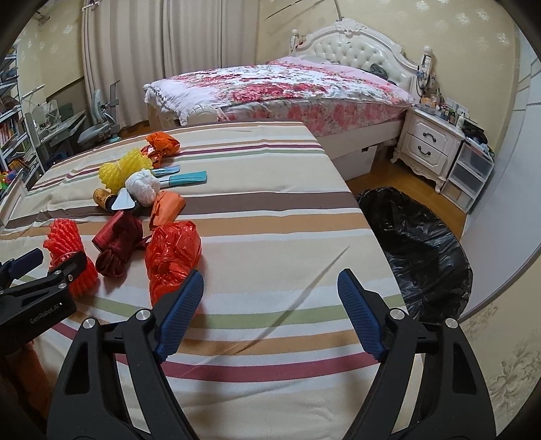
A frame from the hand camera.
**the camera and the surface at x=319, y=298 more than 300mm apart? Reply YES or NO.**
NO

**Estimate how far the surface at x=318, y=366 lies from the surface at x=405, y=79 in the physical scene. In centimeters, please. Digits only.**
225.3

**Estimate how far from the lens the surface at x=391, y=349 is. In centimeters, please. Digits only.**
4.9

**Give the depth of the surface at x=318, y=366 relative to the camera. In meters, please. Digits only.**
0.112

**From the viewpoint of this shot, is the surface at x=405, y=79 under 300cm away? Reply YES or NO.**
YES

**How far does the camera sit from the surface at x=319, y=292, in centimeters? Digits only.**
15.4

